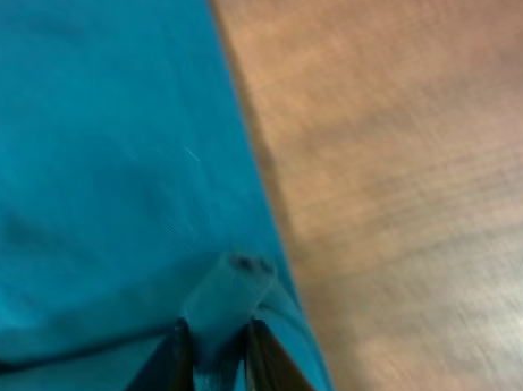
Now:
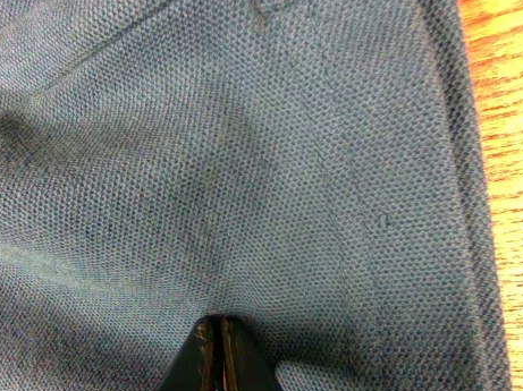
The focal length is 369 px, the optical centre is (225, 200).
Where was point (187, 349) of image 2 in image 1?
on the gripper
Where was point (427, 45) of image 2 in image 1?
[281, 288]
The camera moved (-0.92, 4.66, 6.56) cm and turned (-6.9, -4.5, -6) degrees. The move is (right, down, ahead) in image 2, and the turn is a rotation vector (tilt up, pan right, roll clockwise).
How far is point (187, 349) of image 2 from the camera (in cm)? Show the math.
Same point in image 1: it moves with the camera, so can't triangulate
Depth by eye ~ 7.3 cm
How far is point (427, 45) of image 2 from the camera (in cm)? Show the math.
Same point in image 1: (281, 288)
Lens distortion: small
Corrected for the turn = (281, 288) rotated by (6.9, 4.5, 6) degrees = (302, 250)
Parallax in y = 250 - 45 = 205 px
Pixels from centre = 250 - 200 = 50 px
Depth = (focal length * move down - pixels from centre * move ahead) / parallax = (369 * 4.66 - 50 * 6.56) / 205 = (1719.54 - 328) / 205 = 1391.54 / 205 = 6.8 cm
